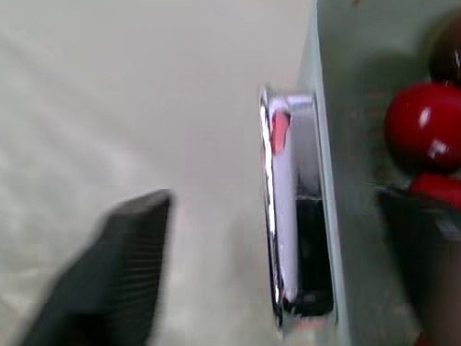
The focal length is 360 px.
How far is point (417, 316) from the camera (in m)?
0.082
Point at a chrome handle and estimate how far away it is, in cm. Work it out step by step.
Location: (293, 225)
Opposite edges: (286, 93), (304, 317)
Size in pixels = √((304 - 286)² + (317 - 93)²) = 225 px
Real size ≈ 4.9 cm
Distance from the camera = focal length × real size / size in pixels = 360 × 4.9 / 225 = 7.8 cm
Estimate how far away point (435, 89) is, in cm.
11.5
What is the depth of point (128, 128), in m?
0.135
